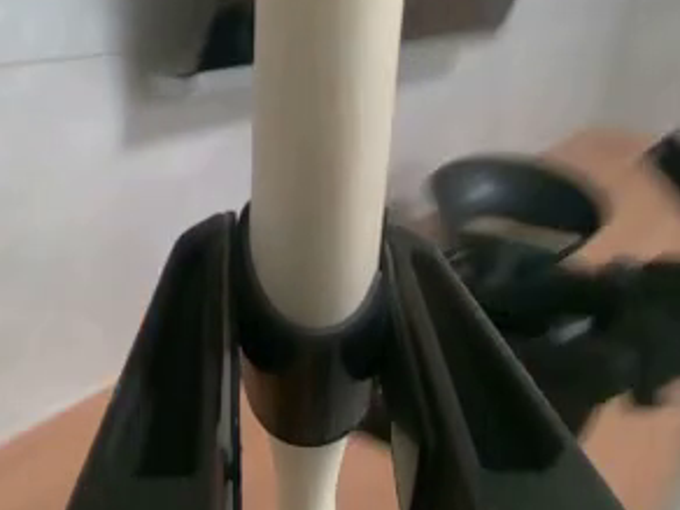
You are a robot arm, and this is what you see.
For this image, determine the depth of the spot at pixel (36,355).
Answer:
76.5 centimeters
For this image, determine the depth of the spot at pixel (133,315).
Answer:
85.0 centimeters
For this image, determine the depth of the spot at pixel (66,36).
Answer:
69.0 centimeters
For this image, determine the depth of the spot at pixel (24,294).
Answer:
73.0 centimeters
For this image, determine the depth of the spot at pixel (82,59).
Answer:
71.3 centimeters
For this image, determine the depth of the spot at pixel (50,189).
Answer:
72.0 centimeters
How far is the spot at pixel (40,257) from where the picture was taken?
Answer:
73.4 centimeters
